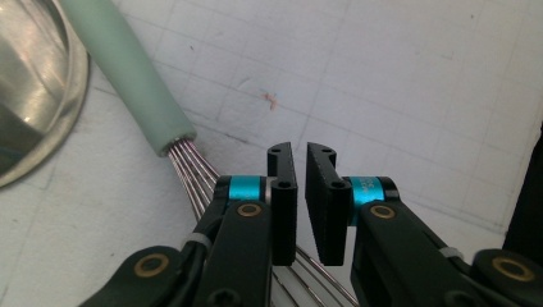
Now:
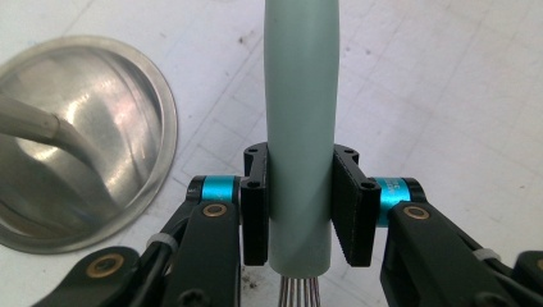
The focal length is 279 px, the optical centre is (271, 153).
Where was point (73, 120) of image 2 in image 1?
out of view
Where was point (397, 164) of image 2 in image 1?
[333, 21]
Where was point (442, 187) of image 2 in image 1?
[384, 36]
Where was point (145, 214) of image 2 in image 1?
[73, 132]
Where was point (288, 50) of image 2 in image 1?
out of view
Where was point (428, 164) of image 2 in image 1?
[366, 15]
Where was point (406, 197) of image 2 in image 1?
on the gripper
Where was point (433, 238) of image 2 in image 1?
on the gripper
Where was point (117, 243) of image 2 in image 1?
[51, 169]
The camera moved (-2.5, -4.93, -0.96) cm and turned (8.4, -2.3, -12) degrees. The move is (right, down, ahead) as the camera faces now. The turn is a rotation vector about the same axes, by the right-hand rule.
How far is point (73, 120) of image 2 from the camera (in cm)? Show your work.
Same point in image 1: out of view, so can't triangulate
Estimated depth: about 18.3 cm
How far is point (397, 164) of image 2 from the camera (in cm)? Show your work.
Same point in image 1: (333, 21)
Lens distortion: small
Corrected for the turn = (333, 21) rotated by (-8.4, 2.3, 12) degrees = (362, 83)
Shift in y = 83 - 164 = -81 px
Pixels from centre = 83 - 153 = -70 px
Depth = (focal length * move down - pixels from centre * move ahead) / shift = (279 * (-4.93) - (-70) * (-0.96)) / (-81) = (-1375.47 - 67.2) / (-81) = -1442.67 / (-81) = 17.8 cm
